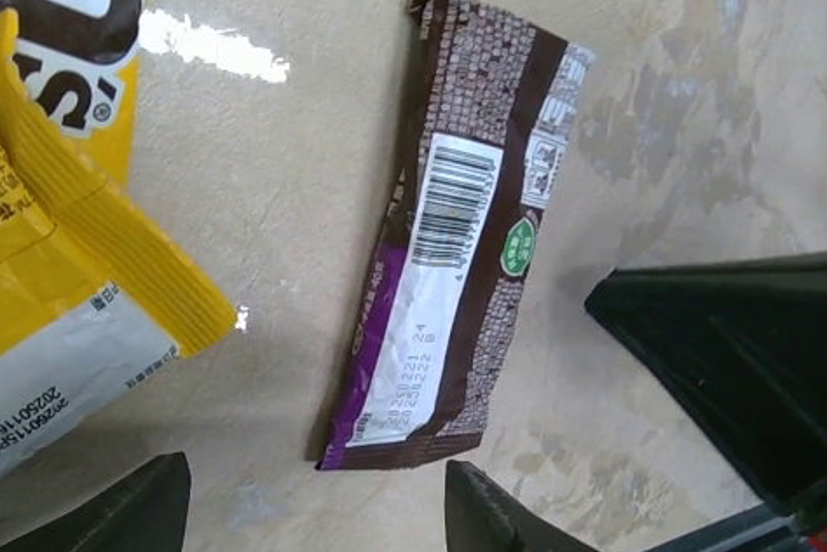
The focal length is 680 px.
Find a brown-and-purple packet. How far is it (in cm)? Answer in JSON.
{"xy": [485, 140], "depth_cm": 16.4}
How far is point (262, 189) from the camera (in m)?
0.152
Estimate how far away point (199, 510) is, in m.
0.170
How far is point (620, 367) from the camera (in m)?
0.275
